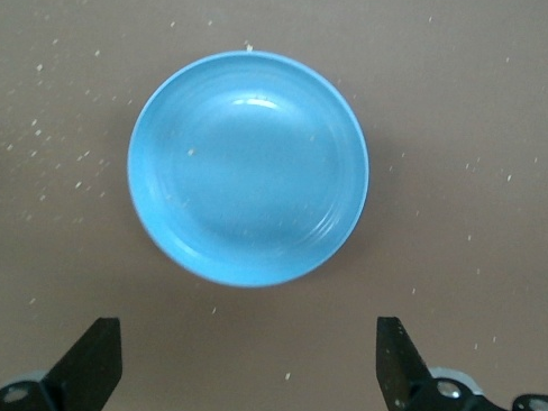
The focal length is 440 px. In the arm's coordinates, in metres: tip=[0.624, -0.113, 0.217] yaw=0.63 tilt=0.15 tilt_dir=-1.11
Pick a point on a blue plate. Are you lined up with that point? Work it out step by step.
Blue plate: pixel (248, 183)
Going straight down, the gripper lands at: (272, 175)
Error right in the picture ≈ -0.021 m
Error up in the picture ≈ -0.007 m
Picture right, in the arm's axes = (cos(yaw), sin(yaw)) = (cos(0.63), sin(0.63)) = (0.808, 0.589)
Picture up, in the arm's axes = (-sin(yaw), cos(yaw)) = (-0.589, 0.808)
Move = error right × picture right + error up × picture up = -0.021 × (0.808, 0.589) + (-0.007) × (-0.589, 0.808) = (-0.013, -0.018) m
Target = tip + move = (0.624, -0.113) + (-0.013, -0.018) = (0.611, -0.131) m
Distance to move = √((-0.013)² + (-0.018)²) = 0.022 m
Lined up (within 0.02 m)? 0.022 ≥ 0.02, so no
